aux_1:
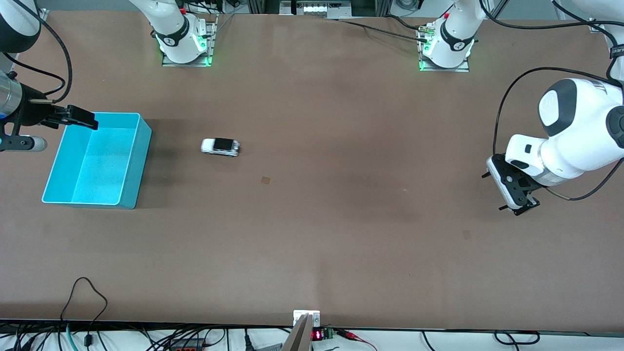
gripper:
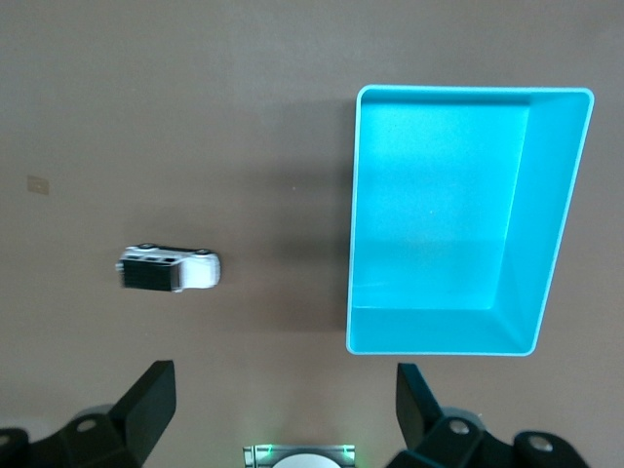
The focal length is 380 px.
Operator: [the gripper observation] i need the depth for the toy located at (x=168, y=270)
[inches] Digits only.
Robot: 18.5
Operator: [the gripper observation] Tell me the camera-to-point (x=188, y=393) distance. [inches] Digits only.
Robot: 24.7
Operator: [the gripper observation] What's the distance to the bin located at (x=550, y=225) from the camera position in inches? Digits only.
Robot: 17.3
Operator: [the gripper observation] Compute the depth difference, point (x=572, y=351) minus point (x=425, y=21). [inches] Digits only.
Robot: 5.8
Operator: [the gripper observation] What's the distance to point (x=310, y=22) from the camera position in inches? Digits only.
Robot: 17.6
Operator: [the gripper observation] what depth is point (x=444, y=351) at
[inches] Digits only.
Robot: 18.8
